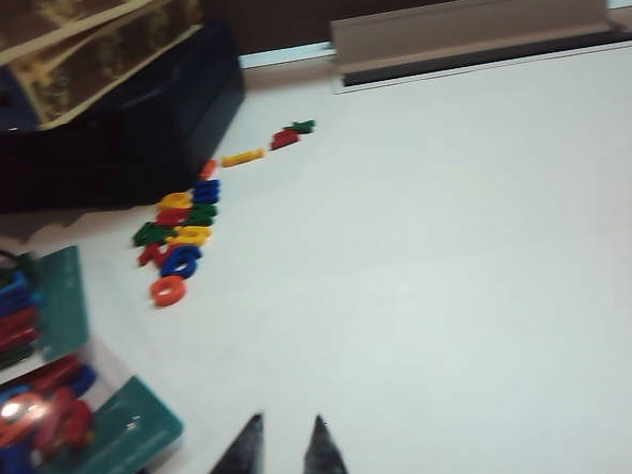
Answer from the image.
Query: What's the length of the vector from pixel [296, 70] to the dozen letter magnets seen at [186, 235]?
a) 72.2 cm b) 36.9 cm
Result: b) 36.9 cm
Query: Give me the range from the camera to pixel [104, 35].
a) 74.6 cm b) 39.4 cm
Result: b) 39.4 cm
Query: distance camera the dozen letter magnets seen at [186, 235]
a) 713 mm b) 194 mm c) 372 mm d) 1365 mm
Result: c) 372 mm
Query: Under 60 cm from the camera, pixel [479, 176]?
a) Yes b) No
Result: a) Yes
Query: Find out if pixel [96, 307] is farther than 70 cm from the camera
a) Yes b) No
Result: b) No
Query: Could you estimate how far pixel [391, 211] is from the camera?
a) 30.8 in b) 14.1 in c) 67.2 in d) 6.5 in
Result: b) 14.1 in
